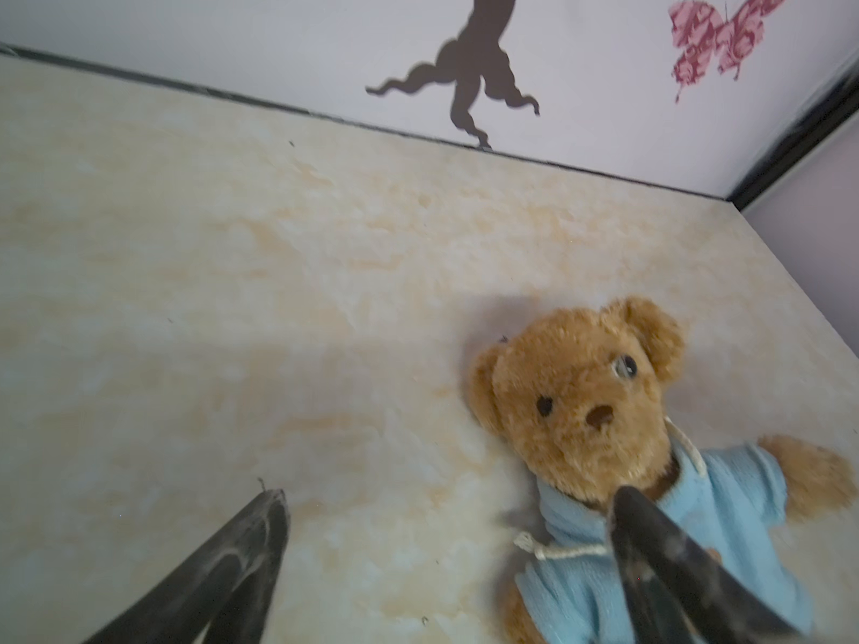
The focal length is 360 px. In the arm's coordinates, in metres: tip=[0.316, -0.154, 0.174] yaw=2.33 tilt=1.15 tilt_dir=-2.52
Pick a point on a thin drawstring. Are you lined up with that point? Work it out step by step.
Thin drawstring: at (566, 551)
Spot straight below the gripper: (363, 567)
Offset right in the image ≈ 0.115 m
Offset up in the image ≈ 0.005 m
Image right, in the arm's axes = (cos(yaw), sin(yaw)) = (cos(2.33), sin(2.33)) = (-0.688, 0.725)
Image up, in the arm's axes = (-sin(yaw), cos(yaw)) = (-0.725, -0.688)
Move = offset right · image right + offset up · image up = 0.115 · (-0.688, 0.725) + 0.005 · (-0.725, -0.688) = (-0.083, 0.080) m
Target = tip + move = (0.316, -0.154) + (-0.083, 0.080) = (0.233, -0.074) m
Length of the move = √((-0.083)² + 0.080²) = 0.115 m
Lined up (within 0.02 m)? 0.115 ≥ 0.02, so no
